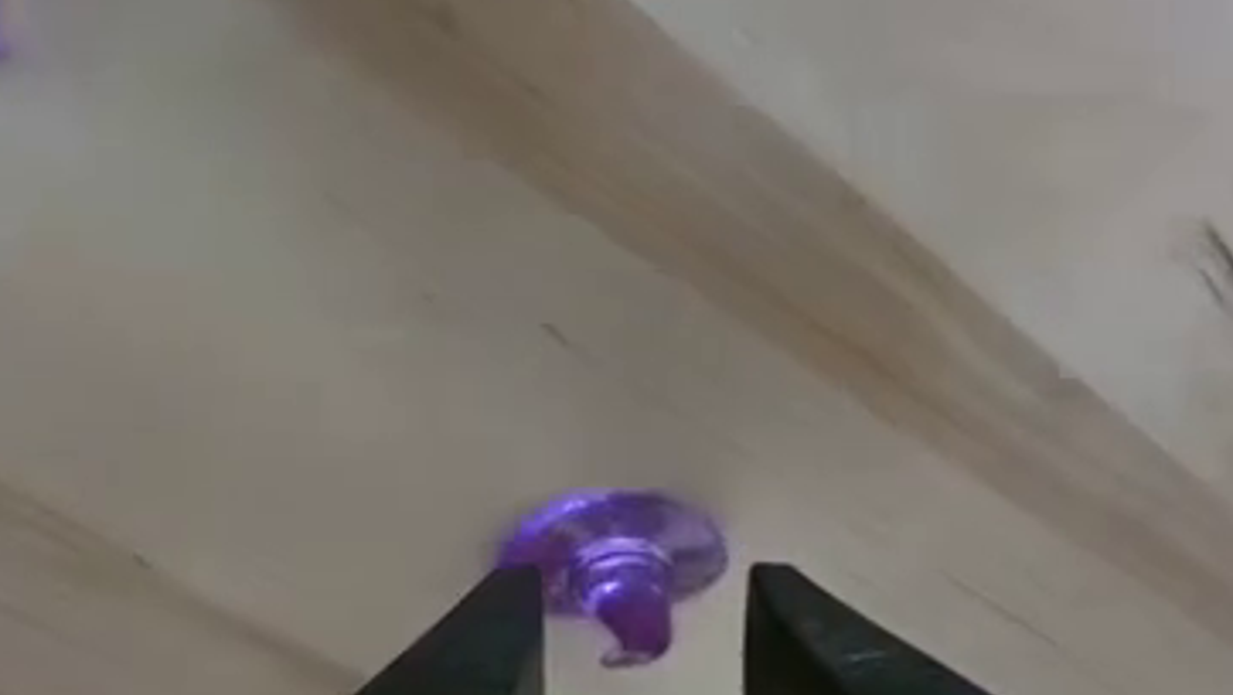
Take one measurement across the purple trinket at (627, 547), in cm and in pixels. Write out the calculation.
Real size ≈ 1.7 cm
Opposite edges: (566, 614), (675, 497)
Size in the image = √((675 − 566)² + (614 − 497)²) = 160 px
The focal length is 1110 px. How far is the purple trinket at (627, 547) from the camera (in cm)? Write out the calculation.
Depth = focal length × real size / size in the image = 1110 × 1.7 / 160 = 11.8 cm
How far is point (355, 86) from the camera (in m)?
0.10
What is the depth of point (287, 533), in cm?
11.4
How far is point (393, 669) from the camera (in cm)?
8.0
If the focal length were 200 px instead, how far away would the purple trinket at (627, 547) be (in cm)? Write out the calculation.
Depth = focal length × real size / size in the image = 200 × 1.7 / 160 = 2.1 cm
